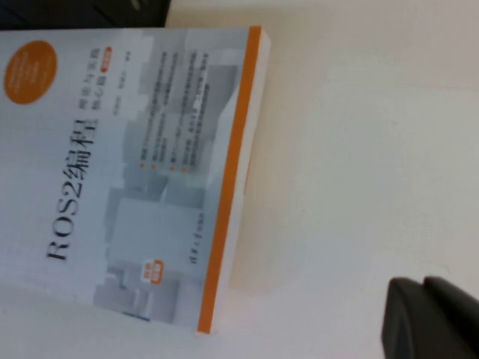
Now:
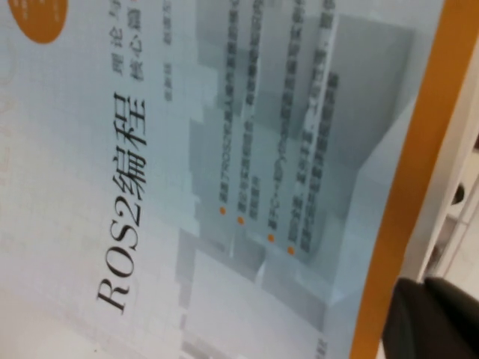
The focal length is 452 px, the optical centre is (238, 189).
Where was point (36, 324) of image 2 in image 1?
out of view
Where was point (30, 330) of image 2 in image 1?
out of view
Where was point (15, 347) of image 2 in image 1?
out of view
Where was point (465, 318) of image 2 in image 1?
on the gripper
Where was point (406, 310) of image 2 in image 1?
on the gripper
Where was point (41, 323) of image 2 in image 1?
out of view
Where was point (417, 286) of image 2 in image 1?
on the gripper
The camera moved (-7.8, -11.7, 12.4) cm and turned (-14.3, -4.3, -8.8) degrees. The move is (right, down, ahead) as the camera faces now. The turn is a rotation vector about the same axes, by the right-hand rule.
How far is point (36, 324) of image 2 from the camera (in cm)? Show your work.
Same point in image 1: out of view, so can't triangulate
Depth by eye ≈ 28.4 cm
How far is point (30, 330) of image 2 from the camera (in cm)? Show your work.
Same point in image 1: out of view, so can't triangulate
Depth by eye ≈ 28.6 cm
